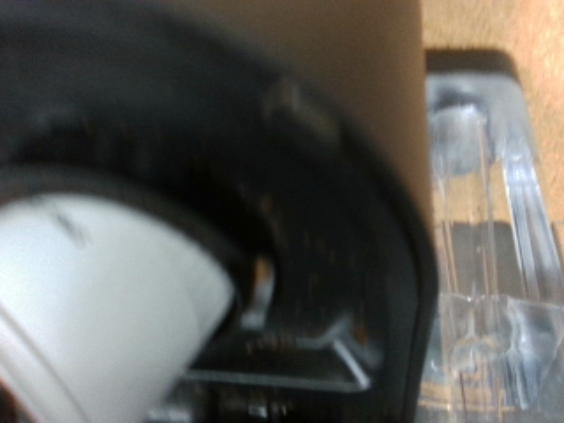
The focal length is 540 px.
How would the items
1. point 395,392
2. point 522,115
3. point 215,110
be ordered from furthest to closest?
point 522,115
point 395,392
point 215,110

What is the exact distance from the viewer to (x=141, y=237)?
3.50 inches

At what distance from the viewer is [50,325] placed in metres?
0.08

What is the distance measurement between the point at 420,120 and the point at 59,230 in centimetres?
6.3

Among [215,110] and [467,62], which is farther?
[467,62]

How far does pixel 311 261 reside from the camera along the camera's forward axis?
0.342 ft

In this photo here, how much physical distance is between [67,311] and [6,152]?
0.03 meters

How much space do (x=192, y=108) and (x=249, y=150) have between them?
0.036 ft

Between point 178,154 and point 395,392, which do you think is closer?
point 178,154

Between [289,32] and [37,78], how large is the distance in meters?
0.04

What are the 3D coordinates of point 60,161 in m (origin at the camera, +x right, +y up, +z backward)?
(-0.036, 0.008, -0.085)

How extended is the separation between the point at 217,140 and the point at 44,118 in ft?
0.09

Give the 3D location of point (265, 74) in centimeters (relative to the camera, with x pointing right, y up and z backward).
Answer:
(-0.3, 1.6, -6.4)

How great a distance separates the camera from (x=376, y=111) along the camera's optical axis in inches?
2.96

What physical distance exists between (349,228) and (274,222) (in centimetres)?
1.4

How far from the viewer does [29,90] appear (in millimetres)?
81

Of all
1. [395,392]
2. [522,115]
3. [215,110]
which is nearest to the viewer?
[215,110]

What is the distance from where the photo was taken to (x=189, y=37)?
0.202 feet

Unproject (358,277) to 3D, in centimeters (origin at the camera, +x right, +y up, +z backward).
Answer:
(1.3, -1.3, -10.5)

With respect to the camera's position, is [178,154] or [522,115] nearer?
[178,154]

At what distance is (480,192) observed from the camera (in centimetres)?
29.9

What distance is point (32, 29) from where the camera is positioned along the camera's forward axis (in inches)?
2.63

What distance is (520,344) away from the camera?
250 mm
